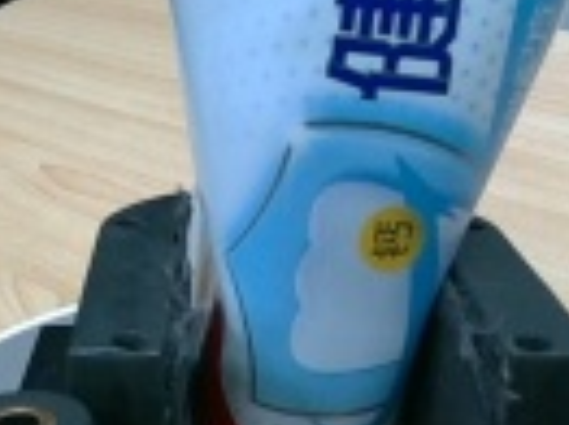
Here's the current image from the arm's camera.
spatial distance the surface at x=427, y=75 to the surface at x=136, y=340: 1.2 in
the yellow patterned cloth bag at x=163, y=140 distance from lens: Not in frame
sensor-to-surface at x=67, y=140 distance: 15.3 in
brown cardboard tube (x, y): No brown cardboard tube visible
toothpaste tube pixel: x=380, y=23
